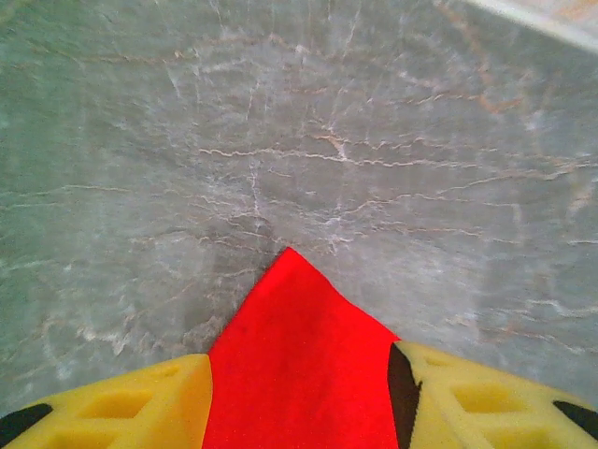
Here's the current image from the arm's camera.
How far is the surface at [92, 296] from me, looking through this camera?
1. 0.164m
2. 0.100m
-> 1
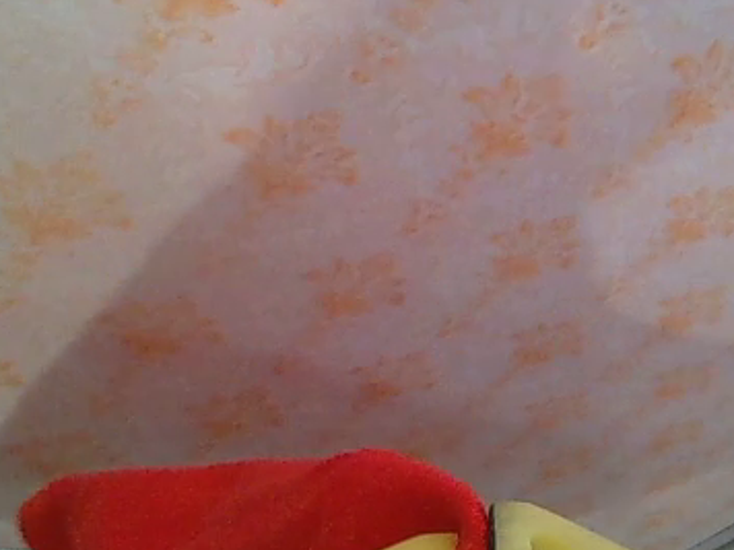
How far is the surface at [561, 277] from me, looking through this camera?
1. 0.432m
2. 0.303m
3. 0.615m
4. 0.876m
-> 1
